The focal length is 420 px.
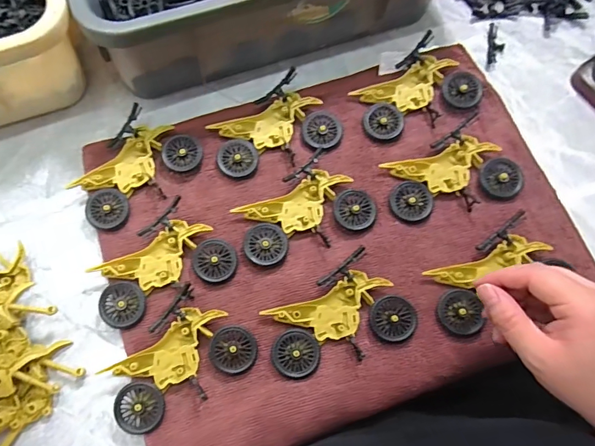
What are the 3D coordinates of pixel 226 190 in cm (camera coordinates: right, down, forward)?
(-6.6, -2.9, 38.6)

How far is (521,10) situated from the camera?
500 millimetres

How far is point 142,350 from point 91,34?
25.3 cm

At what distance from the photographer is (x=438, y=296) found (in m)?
0.36

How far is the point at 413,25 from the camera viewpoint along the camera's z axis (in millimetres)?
487

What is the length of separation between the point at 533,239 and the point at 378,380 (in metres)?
0.19

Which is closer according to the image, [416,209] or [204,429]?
[204,429]

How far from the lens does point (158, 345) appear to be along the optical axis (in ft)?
1.04

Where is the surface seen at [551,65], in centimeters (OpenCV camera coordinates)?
(25.4, -15.5, 48.0)

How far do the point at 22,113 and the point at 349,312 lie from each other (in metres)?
0.35

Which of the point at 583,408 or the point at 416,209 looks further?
the point at 416,209

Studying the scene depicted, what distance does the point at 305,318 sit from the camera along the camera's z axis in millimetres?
342

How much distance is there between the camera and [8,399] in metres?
0.29

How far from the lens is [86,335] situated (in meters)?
0.33

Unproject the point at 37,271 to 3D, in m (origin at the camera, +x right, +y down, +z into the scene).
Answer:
(-0.228, 0.042, 0.346)

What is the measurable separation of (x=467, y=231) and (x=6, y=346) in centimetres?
39.5

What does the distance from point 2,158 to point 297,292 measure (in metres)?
0.31

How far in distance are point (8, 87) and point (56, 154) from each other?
0.215 feet

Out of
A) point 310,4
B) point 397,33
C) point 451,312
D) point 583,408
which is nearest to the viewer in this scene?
point 583,408

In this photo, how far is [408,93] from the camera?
43.5 cm

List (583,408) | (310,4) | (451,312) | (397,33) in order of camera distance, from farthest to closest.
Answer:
(397,33) → (310,4) → (451,312) → (583,408)

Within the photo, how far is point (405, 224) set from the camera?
38.9 centimetres

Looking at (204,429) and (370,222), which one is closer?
(204,429)
